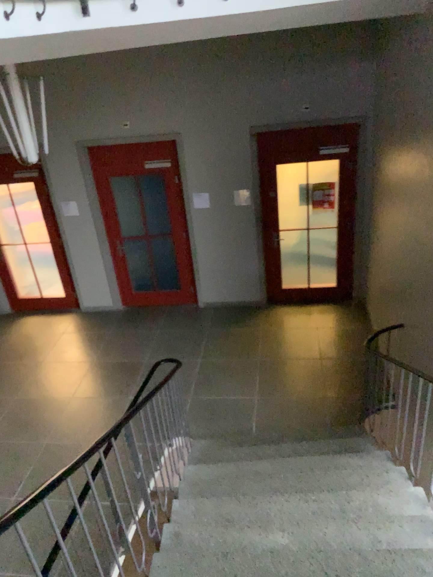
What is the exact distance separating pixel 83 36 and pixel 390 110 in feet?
8.65

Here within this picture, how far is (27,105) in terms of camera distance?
3791mm

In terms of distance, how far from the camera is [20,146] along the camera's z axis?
3982 millimetres

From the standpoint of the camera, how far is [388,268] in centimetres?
473

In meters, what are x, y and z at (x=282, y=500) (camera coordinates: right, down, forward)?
(0.43, 1.41, 3.12)

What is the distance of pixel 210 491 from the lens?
3.29 meters

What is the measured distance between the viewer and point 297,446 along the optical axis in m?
4.16

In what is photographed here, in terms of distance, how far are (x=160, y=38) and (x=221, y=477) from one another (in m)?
3.04

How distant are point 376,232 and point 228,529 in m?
3.12

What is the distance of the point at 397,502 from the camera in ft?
9.98

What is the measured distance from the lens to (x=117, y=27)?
2832 millimetres

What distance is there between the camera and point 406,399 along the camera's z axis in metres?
4.42

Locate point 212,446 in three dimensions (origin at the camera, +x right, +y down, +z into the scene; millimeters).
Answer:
(-31, 1449, 4258)

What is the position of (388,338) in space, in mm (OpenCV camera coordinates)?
(1719, 558, 4809)

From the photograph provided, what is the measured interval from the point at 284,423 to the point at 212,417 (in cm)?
74

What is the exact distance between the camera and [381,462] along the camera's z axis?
3.74m

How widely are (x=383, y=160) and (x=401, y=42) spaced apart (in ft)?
3.19
